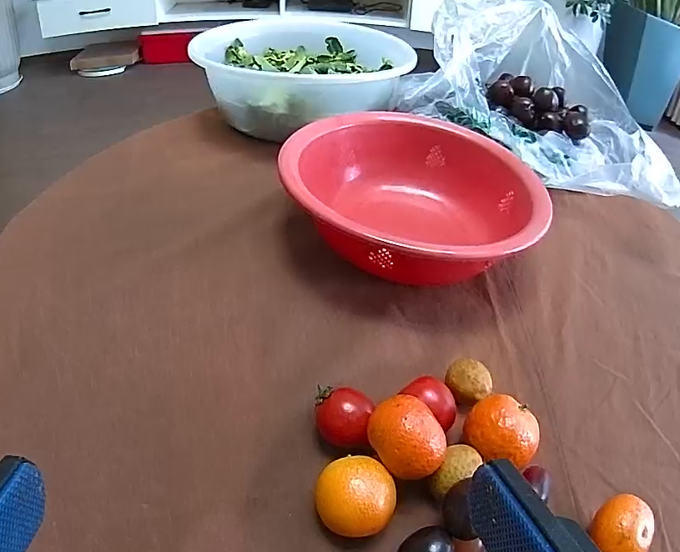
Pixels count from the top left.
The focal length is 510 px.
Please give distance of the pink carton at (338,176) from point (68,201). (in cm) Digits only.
no pink carton visible
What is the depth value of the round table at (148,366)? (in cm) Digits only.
27.7
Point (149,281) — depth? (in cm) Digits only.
33.1
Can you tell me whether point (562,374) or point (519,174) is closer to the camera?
point (562,374)
